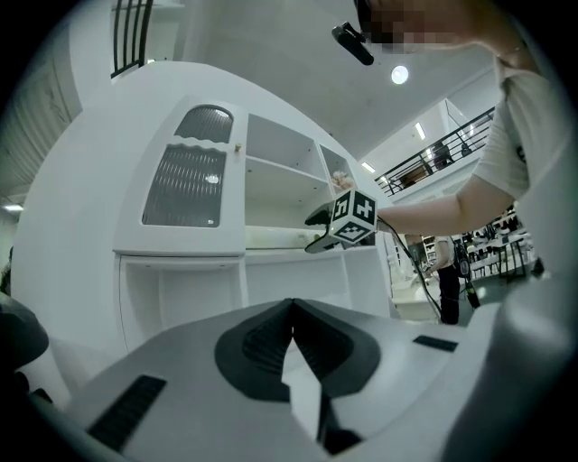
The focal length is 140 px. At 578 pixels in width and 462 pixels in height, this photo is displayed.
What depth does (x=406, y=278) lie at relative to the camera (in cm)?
135.9

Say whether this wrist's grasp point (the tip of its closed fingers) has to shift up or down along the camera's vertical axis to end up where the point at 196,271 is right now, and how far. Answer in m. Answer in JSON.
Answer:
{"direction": "down", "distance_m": 0.090}

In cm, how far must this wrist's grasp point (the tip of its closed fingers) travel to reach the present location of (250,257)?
23.5

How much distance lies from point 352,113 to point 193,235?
5.529 metres

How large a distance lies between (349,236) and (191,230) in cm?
32.5

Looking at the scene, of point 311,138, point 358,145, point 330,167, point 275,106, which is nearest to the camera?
point 311,138

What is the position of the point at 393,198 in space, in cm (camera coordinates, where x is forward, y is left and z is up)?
(346.1, -310.7, 98.8)

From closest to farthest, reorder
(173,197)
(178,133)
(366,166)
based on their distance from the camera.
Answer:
(173,197) < (178,133) < (366,166)

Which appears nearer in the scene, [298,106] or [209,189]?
[209,189]

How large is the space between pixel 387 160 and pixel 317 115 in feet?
11.350

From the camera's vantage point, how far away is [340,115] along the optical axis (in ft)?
11.751

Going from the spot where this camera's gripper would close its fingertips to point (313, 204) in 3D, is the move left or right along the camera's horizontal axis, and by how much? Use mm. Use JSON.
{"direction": "right", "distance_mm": 112}

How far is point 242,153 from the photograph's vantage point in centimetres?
37.9

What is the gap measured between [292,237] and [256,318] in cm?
31.0

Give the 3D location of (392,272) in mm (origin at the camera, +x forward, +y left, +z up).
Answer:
(1226, -1098, -442)

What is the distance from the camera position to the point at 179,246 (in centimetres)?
22.8

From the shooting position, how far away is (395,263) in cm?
125.0

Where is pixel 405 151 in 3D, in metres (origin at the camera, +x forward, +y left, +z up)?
(3.950, -4.537, 3.150)

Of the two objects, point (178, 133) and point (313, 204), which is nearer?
point (178, 133)

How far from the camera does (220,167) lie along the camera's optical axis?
0.331 metres

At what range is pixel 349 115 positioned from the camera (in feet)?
11.539

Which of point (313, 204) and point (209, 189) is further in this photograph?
point (313, 204)

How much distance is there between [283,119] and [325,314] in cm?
143.2

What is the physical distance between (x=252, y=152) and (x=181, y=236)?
64.3 cm

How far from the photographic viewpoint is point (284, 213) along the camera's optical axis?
68.8 centimetres

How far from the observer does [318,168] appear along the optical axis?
0.647m

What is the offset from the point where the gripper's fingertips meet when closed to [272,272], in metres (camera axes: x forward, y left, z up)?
(0.469, 0.084, -0.128)
